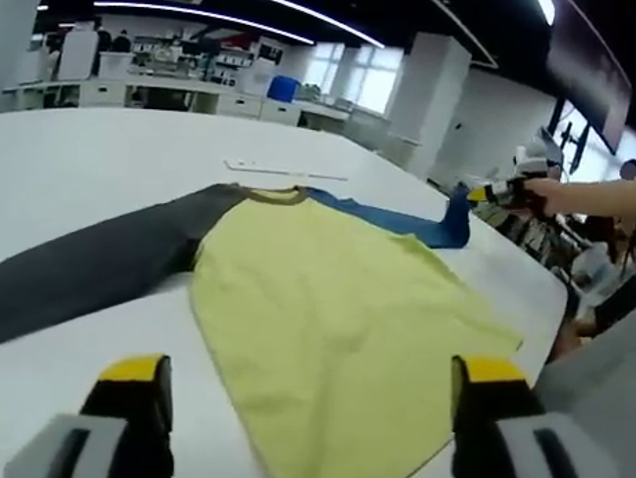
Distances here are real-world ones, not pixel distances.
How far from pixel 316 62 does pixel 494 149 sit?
182.62 inches

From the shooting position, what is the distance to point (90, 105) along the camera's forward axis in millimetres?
1513

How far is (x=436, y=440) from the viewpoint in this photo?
6.90 inches

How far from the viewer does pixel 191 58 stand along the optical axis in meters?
4.870

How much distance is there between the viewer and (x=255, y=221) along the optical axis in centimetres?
38.1

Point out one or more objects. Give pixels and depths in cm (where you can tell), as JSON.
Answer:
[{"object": "dark grey sleeve", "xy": [61, 275], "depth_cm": 18.5}, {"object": "white table", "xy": [20, 162]}, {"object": "blue sleeve", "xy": [402, 220], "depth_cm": 56.8}, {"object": "thin white strip", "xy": [284, 169], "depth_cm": 63.0}]

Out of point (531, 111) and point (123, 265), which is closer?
point (123, 265)

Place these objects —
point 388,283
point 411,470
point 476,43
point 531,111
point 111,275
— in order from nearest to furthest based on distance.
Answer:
point 411,470
point 111,275
point 388,283
point 476,43
point 531,111

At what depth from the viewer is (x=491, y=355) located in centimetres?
28.1

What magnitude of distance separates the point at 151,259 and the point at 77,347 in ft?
0.395

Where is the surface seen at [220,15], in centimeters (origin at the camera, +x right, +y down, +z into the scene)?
(-212.4, -495.1, 478.9)

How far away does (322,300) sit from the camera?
0.285m

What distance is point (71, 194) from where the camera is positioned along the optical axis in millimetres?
294

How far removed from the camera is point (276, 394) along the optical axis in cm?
18.1

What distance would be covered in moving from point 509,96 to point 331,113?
11.863ft

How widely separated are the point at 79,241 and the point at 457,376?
336mm

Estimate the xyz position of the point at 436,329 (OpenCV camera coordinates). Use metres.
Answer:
(0.134, 0.101, 0.297)

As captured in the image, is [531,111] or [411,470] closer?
[411,470]
